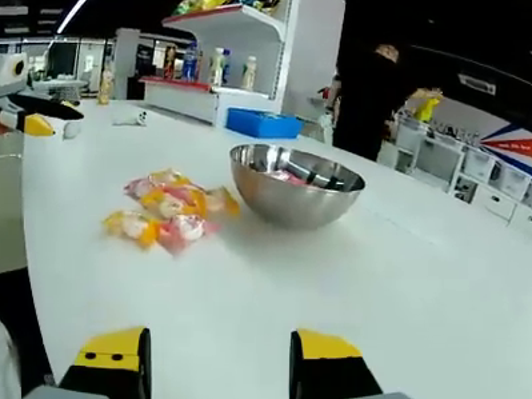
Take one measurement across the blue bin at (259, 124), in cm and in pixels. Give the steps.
Real size ≈ 31.7 cm
Edge pixels: (226, 118), (299, 131)
Apparent size = √((299 - 226)² + (131 - 118)²) = 74 px
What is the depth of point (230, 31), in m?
1.291
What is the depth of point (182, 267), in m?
0.284
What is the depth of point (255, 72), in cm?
129.8
